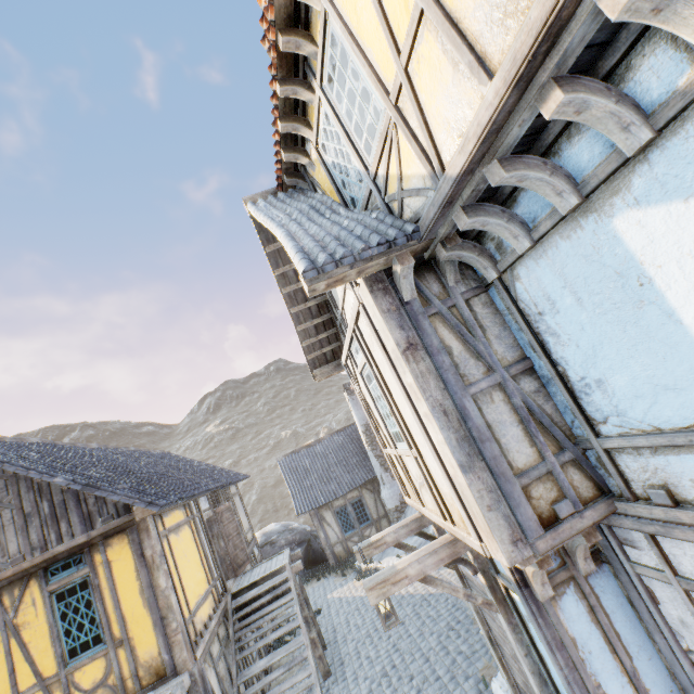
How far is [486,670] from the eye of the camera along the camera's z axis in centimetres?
733

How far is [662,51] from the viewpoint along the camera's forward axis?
1.81 m

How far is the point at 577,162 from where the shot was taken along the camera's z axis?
7.86ft

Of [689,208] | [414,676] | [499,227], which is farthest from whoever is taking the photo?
[414,676]

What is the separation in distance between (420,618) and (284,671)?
434 centimetres

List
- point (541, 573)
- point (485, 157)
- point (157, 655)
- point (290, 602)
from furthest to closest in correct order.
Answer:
point (290, 602), point (157, 655), point (541, 573), point (485, 157)

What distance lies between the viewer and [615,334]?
2.60 metres

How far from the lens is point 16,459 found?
664cm

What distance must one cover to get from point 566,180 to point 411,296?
61.7 inches

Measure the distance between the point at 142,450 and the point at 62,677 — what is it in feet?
34.0

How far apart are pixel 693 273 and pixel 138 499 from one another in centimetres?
798

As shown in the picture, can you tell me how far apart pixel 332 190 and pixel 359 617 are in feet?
43.5

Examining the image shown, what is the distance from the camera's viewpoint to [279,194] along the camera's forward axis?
609 cm

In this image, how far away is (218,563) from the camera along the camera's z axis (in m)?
10.1

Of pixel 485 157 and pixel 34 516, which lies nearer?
pixel 485 157

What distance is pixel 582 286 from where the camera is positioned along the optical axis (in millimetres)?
2693

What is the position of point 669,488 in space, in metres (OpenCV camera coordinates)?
(2.47, 1.08, 2.65)

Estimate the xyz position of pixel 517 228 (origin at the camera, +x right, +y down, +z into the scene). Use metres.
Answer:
(1.43, -1.00, 2.91)

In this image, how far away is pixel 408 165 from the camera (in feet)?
10.4

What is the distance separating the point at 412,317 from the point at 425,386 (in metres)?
0.71

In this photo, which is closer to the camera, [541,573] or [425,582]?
[541,573]

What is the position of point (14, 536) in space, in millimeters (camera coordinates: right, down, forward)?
(-6200, 3530, 6473)

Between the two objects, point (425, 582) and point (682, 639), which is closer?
point (682, 639)
